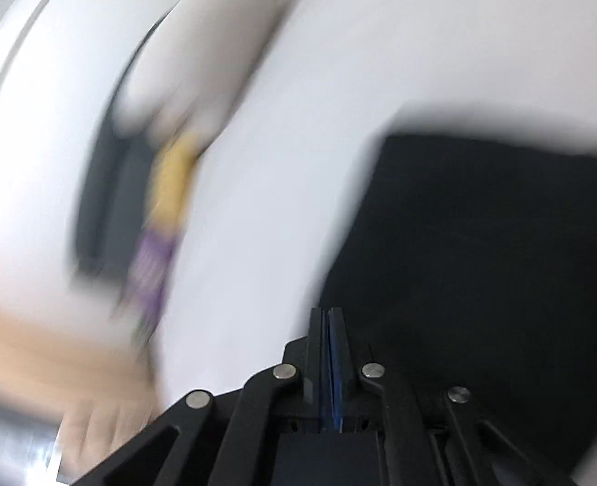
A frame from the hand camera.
Prompt: Estimate the camera's range to pixel (252, 208). In mm, please.
Response: 423

Prompt: Estimate the camera's range to the pants at (503, 269). In mm, please.
Response: 100

Prompt: Estimate the camera's range to pixel (346, 349). In mm, please.
Response: 86

Prompt: Estimate the camera's range to pixel (289, 264). In mm, please.
Response: 289

Prompt: Estimate the camera's range to pixel (427, 61). In mm, please.
Response: 191

Prompt: Estimate the camera's range to pixel (92, 320). In mm, please.
Response: 1657

Prompt: Using depth, how far is pixel (248, 97) from the pants at (503, 269), in mm?
Response: 763

Prompt: How much distance separates the camera from pixel (159, 312), in mm?
Response: 1083

